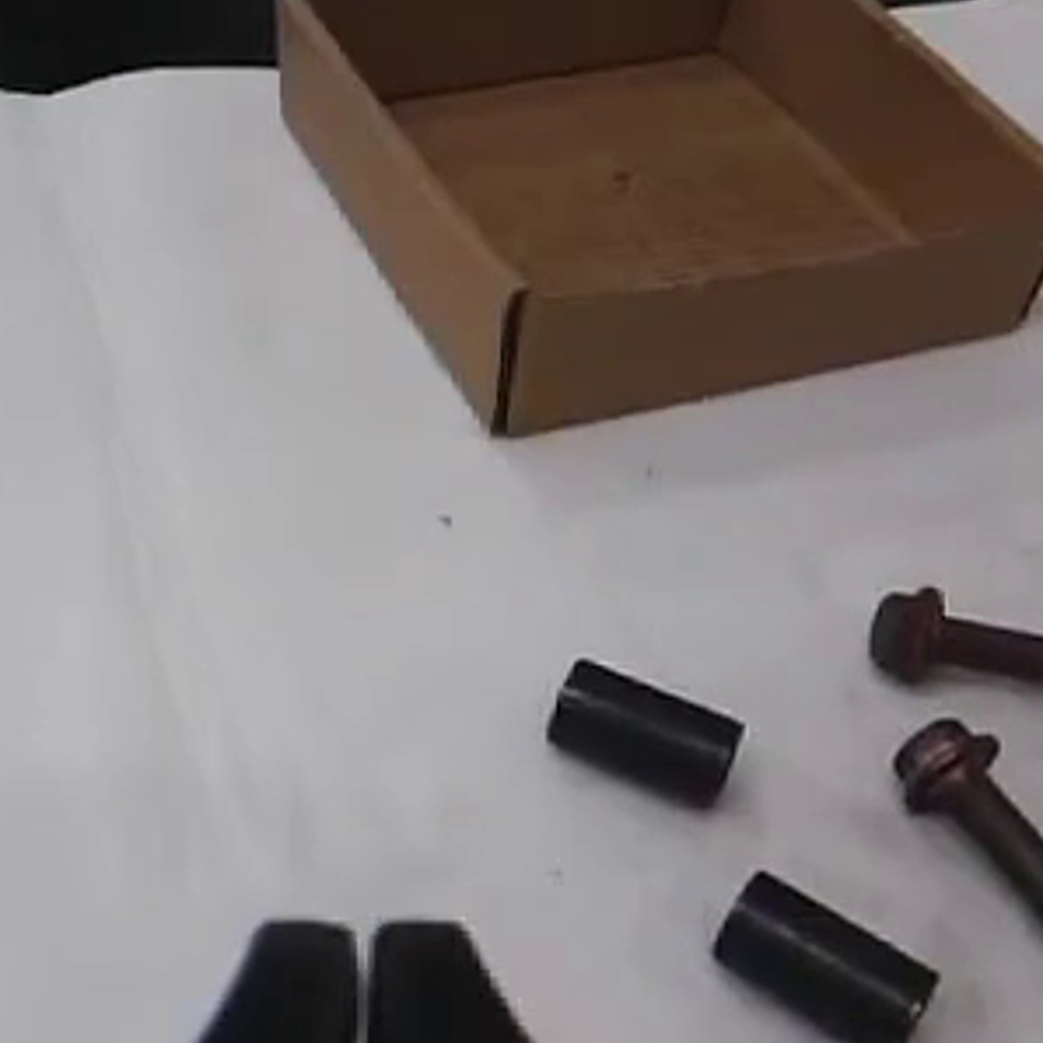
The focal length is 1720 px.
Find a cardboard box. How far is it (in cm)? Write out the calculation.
Location: (645, 169)
Opposite edges: (353, 217), (970, 91)
Size in pixels = √((970 − 353)² + (217 − 91)²) = 630 px
True size ≈ 16.2 cm
Distance from the camera = focal length × true size ÷ size in pixels = 1720 × 16.2 ÷ 630 = 44.2 cm
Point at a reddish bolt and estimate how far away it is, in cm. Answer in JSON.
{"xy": [911, 635], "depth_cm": 34.4}
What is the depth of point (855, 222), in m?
0.471
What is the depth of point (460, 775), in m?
0.329
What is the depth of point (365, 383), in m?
0.414
